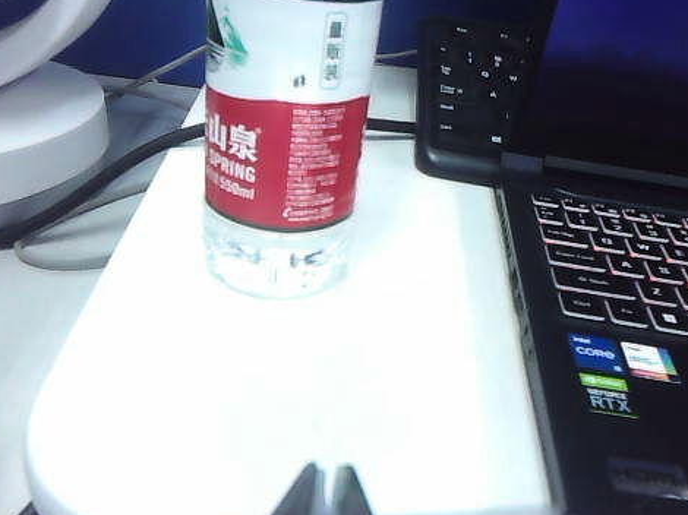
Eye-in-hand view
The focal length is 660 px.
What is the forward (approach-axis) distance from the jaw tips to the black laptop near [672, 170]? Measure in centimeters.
Roughly 28.6cm.
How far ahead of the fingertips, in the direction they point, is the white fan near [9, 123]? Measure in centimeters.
I'd say 28.7cm.
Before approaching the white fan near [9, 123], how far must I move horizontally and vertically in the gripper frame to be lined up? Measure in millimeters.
The gripper should go 211mm to the left and 63mm down.
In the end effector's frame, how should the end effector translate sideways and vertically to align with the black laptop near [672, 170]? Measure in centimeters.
Shift 16.8cm to the right and 9.1cm down.
